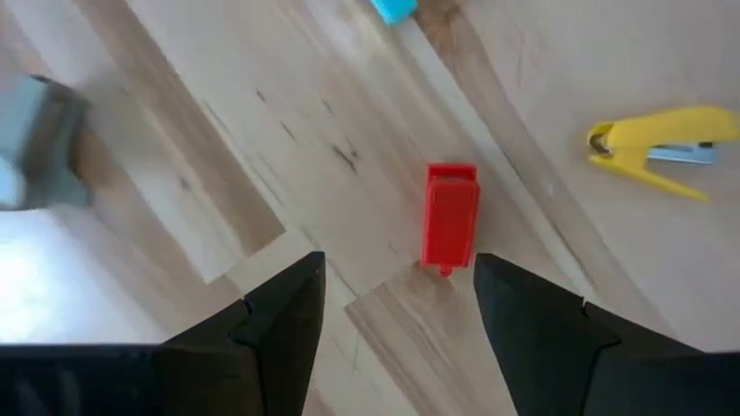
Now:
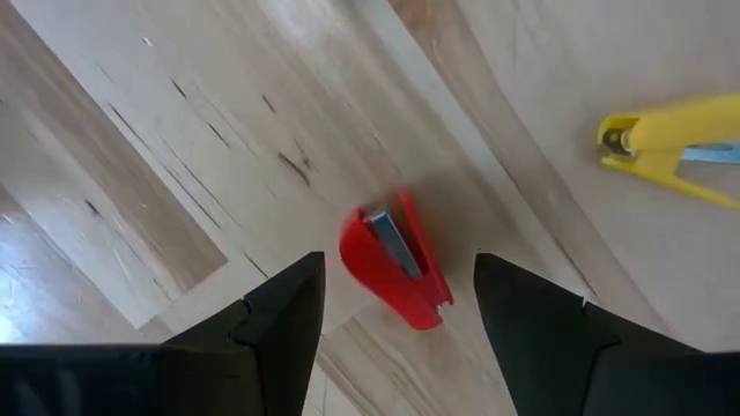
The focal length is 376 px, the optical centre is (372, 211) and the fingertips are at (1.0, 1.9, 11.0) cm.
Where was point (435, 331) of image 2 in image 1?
[451, 295]
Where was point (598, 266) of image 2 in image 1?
[588, 247]
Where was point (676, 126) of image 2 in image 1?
[641, 130]
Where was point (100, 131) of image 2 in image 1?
[195, 122]
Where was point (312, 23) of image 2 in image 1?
[365, 49]
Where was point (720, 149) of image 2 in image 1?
[682, 150]
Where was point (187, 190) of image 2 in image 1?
[258, 172]
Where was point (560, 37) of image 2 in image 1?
[556, 62]
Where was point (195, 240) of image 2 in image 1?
[262, 213]
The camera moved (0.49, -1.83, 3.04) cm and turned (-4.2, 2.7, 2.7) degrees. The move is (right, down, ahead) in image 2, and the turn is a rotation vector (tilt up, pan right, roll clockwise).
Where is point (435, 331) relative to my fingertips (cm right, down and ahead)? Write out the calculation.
Same point in image 1: (451, 295)
Lens distortion: small
Corrected for the turn = (451, 295) rotated by (4.2, -2.7, -2.7) degrees = (435, 263)
Shift in y = 263 − 331 = -68 px
Pixels from centre = 263 − 211 = 52 px
Depth = (focal length × move down − pixels from centre × move ahead) ÷ shift = (376 × (-1.83) − 52 × 3.04) ÷ (-68) = (-688.08 − 158.08) ÷ (-68) = -846.16 ÷ (-68) = 12.4 cm
Right of the camera = (x − centre x) × depth ÷ focal length = (435 − 372) × 12.4 ÷ 376 = 2.1 cm
Down from the camera = (y − centre y) × depth ÷ focal length = (331 − 211) × 12.4 ÷ 376 = 4.0 cm
From the fingertips = (right, down, depth) − fingertips = (2.1, 4.0, 12.4) − (1.0, 1.9, 11.0) = (1.1, 2.1, 1.4) cm
Between the fingers? no
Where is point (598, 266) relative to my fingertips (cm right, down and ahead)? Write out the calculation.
Same point in image 1: (588, 247)
Lens distortion: small
Corrected for the turn = (588, 247) rotated by (4.2, -2.7, -2.7) degrees = (565, 209)
Shift in y = 209 − 266 = -57 px
Pixels from centre = 209 − 211 = -2 px
Depth = (focal length × move down − pixels from centre × move ahead) ÷ shift = (376 × (-1.83) − (-2) × 3.04) ÷ (-57) = (-688.08 − (-6.08)) ÷ (-57) = -682 ÷ (-57) = 12.0 cm
Right of the camera = (x − centre x) × depth ÷ focal length = (598 − 372) × 12.0 ÷ 376 = 7.2 cm
Down from the camera = (y − centre y) × depth ÷ focal length = (266 − 211) × 12.0 ÷ 376 = 1.8 cm
From the fingertips = (right, down, depth) − fingertips = (7.2, 1.8, 12.0) − (1.0, 1.9, 11.0) = (6.2, -0.1, 1.0) cm
Between the fingers? no
